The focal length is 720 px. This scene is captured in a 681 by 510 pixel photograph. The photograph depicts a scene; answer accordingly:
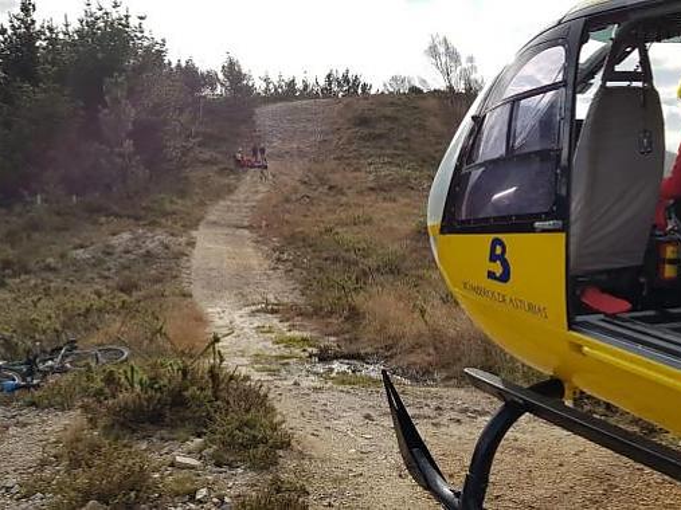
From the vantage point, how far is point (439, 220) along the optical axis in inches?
165

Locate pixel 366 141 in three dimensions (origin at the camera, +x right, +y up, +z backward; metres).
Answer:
(1.48, 6.56, -41.45)

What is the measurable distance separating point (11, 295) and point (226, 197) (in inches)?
650

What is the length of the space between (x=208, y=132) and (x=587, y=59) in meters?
40.0

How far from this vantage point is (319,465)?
17.2 feet

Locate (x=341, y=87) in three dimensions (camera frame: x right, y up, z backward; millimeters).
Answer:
(124, 13949, -59855)

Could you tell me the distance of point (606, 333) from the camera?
3196 millimetres

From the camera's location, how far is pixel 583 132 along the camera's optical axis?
146 inches

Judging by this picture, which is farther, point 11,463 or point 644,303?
point 11,463

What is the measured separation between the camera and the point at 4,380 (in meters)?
7.09

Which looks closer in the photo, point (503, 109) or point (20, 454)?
point (503, 109)

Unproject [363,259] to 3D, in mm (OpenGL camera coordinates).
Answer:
(528, -108, -16492)

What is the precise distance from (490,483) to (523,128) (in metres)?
2.50

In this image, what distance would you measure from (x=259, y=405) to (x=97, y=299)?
22.9 feet

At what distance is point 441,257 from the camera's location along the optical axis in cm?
426

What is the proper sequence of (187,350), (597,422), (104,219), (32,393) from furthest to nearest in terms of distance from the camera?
(104,219)
(187,350)
(32,393)
(597,422)

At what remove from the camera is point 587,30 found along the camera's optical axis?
3387 mm

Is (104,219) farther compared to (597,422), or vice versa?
(104,219)

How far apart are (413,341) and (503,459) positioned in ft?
13.3

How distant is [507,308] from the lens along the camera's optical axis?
3617mm

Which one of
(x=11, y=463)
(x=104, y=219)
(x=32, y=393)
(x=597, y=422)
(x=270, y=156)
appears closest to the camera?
(x=597, y=422)

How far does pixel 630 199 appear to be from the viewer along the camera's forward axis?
3.85 metres

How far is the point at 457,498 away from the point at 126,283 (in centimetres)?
1218
